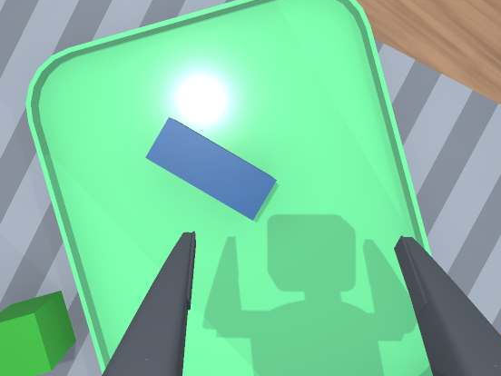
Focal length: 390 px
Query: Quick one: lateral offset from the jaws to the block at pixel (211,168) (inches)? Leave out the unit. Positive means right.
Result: -1.4
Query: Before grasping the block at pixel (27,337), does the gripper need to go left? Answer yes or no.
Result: Yes
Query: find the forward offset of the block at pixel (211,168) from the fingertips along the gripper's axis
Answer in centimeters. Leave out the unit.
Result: 7.8
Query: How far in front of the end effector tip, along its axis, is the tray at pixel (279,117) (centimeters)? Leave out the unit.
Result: 12.4
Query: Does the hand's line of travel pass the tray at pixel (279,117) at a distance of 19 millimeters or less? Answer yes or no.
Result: No
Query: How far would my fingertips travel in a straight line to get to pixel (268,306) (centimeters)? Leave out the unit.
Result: 14.1
